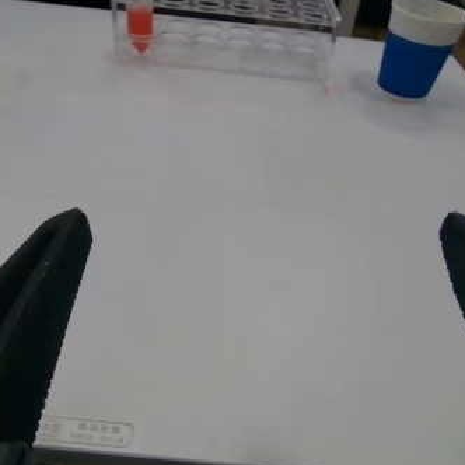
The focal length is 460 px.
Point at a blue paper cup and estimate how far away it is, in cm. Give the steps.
Pixel: (426, 24)
Edge pixels: (385, 42), (448, 54)
Apparent span = √((448 − 385)² + (54 − 42)²) = 64 px
Real span ≈ 6.4 cm
Distance from the camera = focal length × real span / apparent span = 460 × 6.4 / 64 = 46.0 cm
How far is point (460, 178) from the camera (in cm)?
40.5
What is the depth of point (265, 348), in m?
0.26
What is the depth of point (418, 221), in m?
0.35
